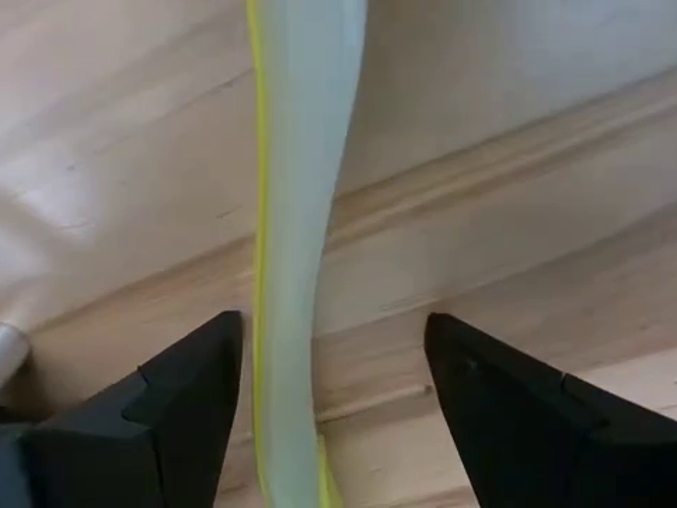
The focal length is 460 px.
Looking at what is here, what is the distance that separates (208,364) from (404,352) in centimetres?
4.4

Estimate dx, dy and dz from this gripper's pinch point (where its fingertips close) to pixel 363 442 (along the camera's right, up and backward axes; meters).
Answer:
(0.004, -0.027, -0.005)

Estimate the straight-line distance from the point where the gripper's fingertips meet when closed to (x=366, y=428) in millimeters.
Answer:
23

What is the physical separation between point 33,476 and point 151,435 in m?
0.021

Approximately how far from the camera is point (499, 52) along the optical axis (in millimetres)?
72

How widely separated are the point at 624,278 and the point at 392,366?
49 mm

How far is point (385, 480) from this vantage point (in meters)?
0.123

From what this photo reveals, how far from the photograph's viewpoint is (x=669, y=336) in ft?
0.331

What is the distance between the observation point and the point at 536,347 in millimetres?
101

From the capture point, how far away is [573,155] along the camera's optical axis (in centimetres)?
8.0

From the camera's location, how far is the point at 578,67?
0.073 metres

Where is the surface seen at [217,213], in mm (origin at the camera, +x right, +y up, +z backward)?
(-23, 8, -85)

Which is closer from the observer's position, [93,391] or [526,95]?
[526,95]

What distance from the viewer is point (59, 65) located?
0.230ft

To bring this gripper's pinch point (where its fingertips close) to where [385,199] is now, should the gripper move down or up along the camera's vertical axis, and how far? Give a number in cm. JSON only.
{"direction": "up", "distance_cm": 3.0}

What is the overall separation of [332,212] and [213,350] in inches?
1.31

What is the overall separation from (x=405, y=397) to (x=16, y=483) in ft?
0.281

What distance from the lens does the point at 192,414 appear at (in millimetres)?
68

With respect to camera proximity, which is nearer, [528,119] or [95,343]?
[528,119]

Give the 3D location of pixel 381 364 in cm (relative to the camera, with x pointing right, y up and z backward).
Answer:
(0.9, -2.5, -10.2)

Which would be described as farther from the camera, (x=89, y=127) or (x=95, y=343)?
(x=95, y=343)

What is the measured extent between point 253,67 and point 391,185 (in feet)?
0.101

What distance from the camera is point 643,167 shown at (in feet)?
0.268

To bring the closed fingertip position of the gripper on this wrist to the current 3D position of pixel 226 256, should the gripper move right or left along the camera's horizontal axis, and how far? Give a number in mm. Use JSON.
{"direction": "left", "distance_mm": 24}

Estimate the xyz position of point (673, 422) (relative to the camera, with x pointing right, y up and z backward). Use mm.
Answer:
(45, -23, -65)
